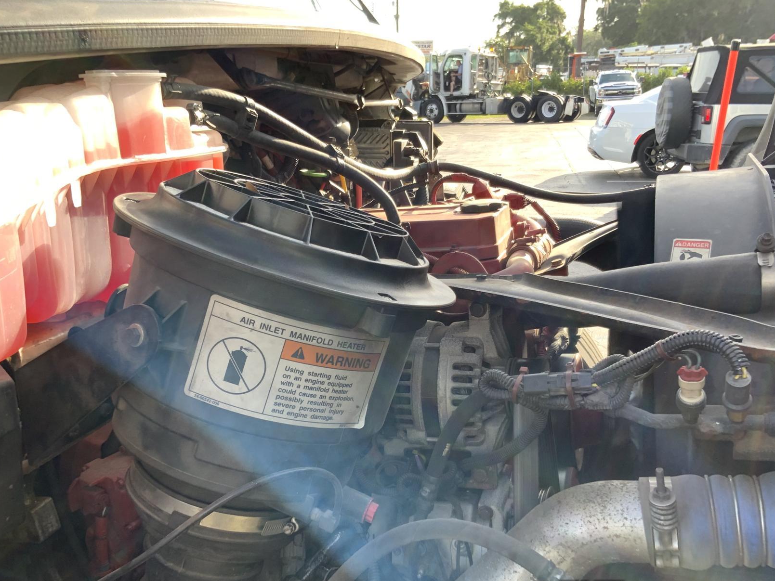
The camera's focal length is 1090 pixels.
<question>Measure the width of the air cleaner housing from the image.
(a) 13 centimeters
(b) 63 centimeters
(c) 22 centimeters
(d) 37 centimeters</question>
<answer>(d) 37 centimeters</answer>
<question>How far is the electrical connector at (558, 383) from where the picture was taken?
(a) 129 centimeters
(b) 67 centimeters</question>
<answer>(a) 129 centimeters</answer>
<question>If you measured the electrical connector at (558, 383) with a tape, what would you get along its longest side?
(a) 9 centimeters
(b) 5 centimeters</question>
<answer>(a) 9 centimeters</answer>
